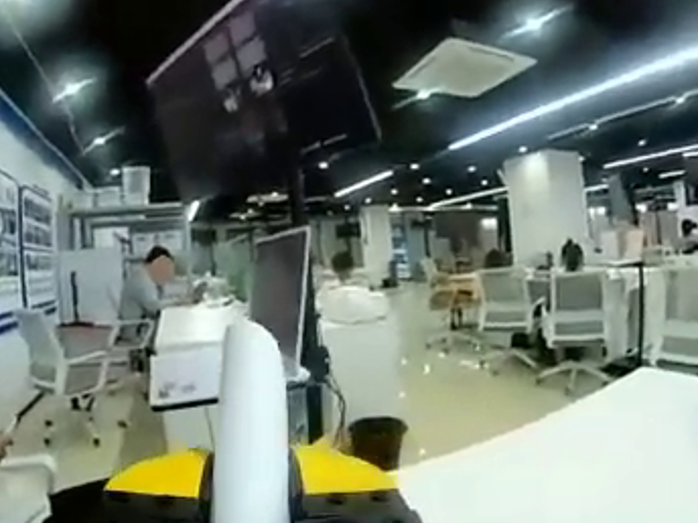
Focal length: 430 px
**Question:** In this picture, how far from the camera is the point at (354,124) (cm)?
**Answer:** 64.0cm

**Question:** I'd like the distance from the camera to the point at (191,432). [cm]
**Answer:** 170.9cm

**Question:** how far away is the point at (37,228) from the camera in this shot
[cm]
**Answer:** 304.4cm

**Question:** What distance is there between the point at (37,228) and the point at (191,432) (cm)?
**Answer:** 267.8cm

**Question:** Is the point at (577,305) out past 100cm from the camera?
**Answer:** yes

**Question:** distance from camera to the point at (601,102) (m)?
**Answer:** 4.184m

